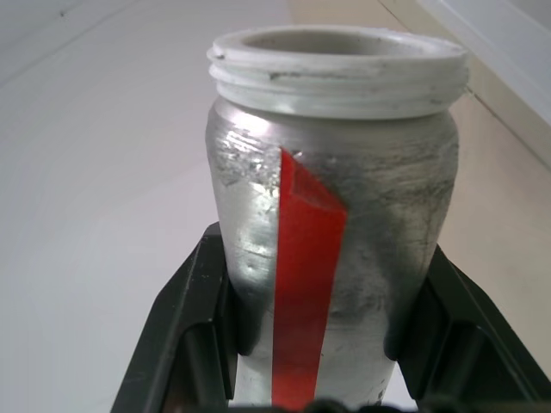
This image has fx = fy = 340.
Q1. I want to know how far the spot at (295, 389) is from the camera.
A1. 8 centimetres

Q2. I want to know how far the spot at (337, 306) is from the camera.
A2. 6 centimetres

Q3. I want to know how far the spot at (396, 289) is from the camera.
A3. 6 centimetres

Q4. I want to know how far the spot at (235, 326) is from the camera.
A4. 7 centimetres

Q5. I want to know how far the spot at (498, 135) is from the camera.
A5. 18 centimetres

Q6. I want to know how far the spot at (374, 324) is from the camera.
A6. 7 centimetres

